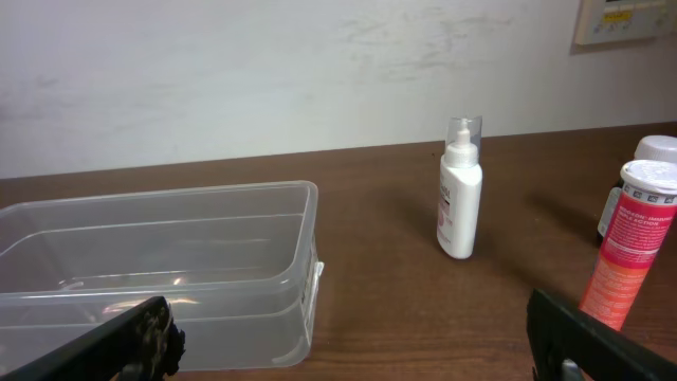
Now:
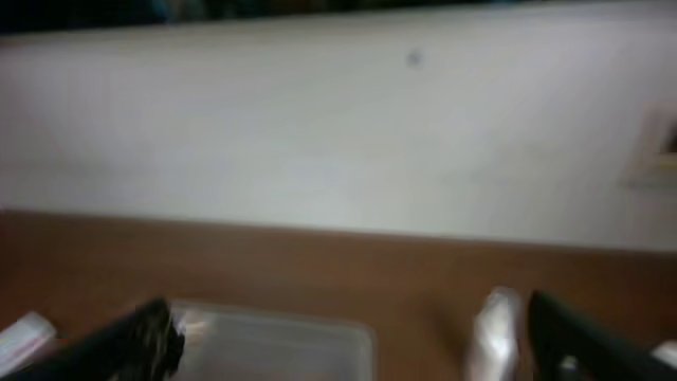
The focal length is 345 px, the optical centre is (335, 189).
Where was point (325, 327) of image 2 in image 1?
[265, 193]
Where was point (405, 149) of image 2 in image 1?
[348, 44]
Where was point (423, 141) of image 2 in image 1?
[365, 30]
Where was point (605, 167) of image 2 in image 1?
[556, 33]
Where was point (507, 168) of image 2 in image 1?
[458, 51]
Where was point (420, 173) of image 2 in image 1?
[368, 70]
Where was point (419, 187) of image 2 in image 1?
[370, 89]
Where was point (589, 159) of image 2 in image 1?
[539, 25]
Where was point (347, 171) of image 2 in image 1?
[289, 82]
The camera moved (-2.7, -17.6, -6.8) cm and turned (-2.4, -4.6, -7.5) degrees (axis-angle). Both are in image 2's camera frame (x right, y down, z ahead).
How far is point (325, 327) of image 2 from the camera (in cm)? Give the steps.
Same point in image 1: (265, 193)
Lens distortion: small
Corrected for the turn = (265, 193) rotated by (2.4, 4.6, 7.5) degrees = (294, 171)
Disparity in y = 171 - 327 = -156 px
Pixels from centre = 171 - 189 = -18 px
Depth = (focal length * move down - pixels from centre * move ahead) / disparity = (345 * (-17.6) - (-18) * (-6.8)) / (-156) = (-6072 - 122.4) / (-156) = -6194.4 / (-156) = 39.7 cm
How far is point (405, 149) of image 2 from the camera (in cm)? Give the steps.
Same point in image 1: (348, 44)
Lens distortion: small
Corrected for the turn = (348, 44) rotated by (2.4, 4.6, 7.5) degrees = (397, 30)
Disparity in y = 30 - 149 = -119 px
Pixels from centre = 30 - 189 = -159 px
Depth = (focal length * move down - pixels from centre * move ahead) / disparity = (345 * (-17.6) - (-159) * (-6.8)) / (-119) = (-6072 - 1081.2) / (-119) = -7153.2 / (-119) = 60.1 cm
